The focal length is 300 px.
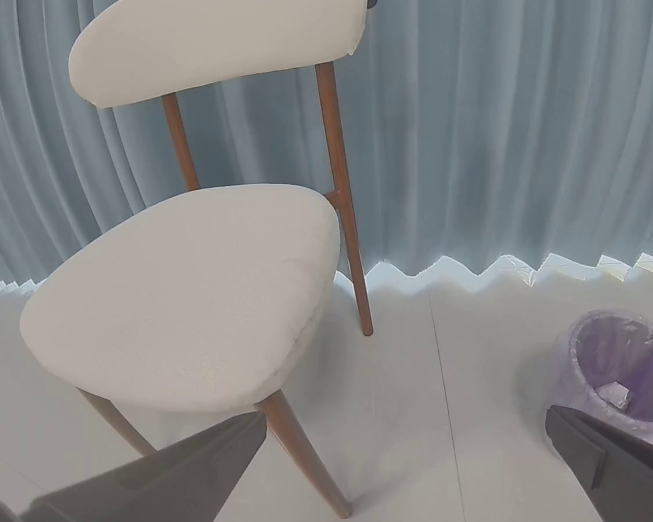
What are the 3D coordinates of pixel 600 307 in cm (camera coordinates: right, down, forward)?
(79.4, 14.1, 64.8)

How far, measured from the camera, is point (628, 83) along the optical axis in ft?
1.443

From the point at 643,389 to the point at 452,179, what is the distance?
2.153ft

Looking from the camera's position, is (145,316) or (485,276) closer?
(145,316)

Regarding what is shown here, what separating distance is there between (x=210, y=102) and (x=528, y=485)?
102.9 cm

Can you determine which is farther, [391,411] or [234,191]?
[391,411]

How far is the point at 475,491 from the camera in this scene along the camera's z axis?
411 millimetres

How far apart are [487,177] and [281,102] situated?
1.702 ft

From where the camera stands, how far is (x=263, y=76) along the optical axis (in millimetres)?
621

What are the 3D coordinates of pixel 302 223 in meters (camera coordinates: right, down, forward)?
(-0.028, -0.043, 0.349)

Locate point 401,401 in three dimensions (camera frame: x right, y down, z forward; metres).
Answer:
(0.148, 0.299, 0.590)

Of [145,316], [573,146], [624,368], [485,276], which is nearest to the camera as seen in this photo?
[145,316]

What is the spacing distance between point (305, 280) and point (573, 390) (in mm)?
408

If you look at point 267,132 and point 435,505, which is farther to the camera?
point 267,132

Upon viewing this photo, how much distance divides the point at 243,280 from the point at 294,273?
49 mm

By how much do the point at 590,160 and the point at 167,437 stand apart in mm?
1278

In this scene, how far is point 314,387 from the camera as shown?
660mm

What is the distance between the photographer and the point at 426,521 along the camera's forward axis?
0.396 m

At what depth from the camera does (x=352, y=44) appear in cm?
32.1

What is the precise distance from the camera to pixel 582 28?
0.407m

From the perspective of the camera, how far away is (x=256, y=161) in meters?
0.710

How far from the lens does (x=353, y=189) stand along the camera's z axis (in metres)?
0.737

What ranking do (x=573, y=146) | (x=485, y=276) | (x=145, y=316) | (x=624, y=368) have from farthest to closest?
(x=485, y=276), (x=573, y=146), (x=624, y=368), (x=145, y=316)
